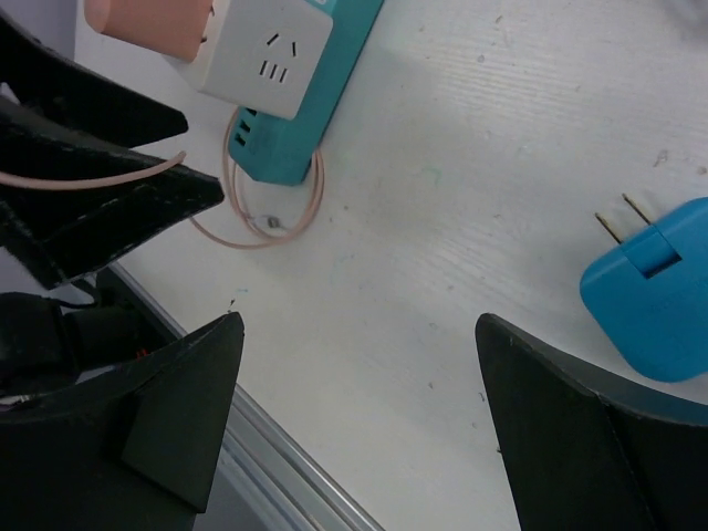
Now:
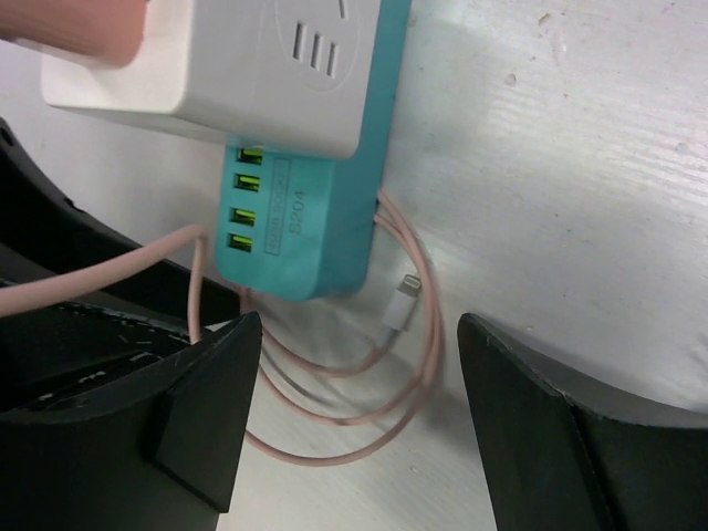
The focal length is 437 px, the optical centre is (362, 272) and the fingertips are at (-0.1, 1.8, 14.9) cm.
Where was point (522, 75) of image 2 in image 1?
[488, 55]
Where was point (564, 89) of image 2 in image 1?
[512, 60]
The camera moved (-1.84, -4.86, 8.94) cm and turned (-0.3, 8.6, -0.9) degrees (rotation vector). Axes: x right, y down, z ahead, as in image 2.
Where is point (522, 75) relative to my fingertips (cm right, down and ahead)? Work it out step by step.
Match in image 1: (488, 55)
Lens distortion: small
Corrected for the turn = (488, 55) rotated by (0.3, -8.6, 0.9) degrees = (423, 60)
Shift in x = 423 - 522 = -99 px
Pixels from centre = 423 - 362 = 61 px
Depth = (focal length * move right - pixels from centre * move ahead) / shift = (437 * (-1.84) - 61 * 8.94) / (-99) = (-804.08 - 545.34) / (-99) = -1349.42 / (-99) = 13.6 cm
Right of the camera = (x - centre x) * depth / focal length = (522 - 362) * 13.6 / 437 = 5.0 cm
Down from the camera = (y - centre y) * depth / focal length = (75 - 272) * 13.6 / 437 = -6.1 cm
Offset = (right, down, depth) - fingertips = (5.0, -6.1, 13.6) - (-0.1, 1.8, 14.9) = (5.1, -7.9, -1.3) cm
Would the fingertips close on that exact spot? no
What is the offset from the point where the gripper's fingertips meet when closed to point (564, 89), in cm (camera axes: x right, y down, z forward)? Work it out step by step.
Match in image 1: (512, 60)
Lens distortion: small
Corrected for the turn = (512, 60) rotated by (0.3, -8.6, 0.9) degrees = (445, 67)
Shift in x = 445 - 564 = -119 px
Pixels from centre = 445 - 362 = 83 px
Depth = (focal length * move right - pixels from centre * move ahead) / shift = (437 * (-1.84) - 83 * 8.94) / (-119) = (-804.08 - 742.02) / (-119) = -1546.1 / (-119) = 13.0 cm
Right of the camera = (x - centre x) * depth / focal length = (564 - 362) * 13.0 / 437 = 6.0 cm
Down from the camera = (y - centre y) * depth / focal length = (89 - 272) * 13.0 / 437 = -5.4 cm
Offset = (right, down, depth) - fingertips = (6.0, -5.4, 13.0) - (-0.1, 1.8, 14.9) = (6.1, -7.2, -1.9) cm
Would the fingertips close on that exact spot? no
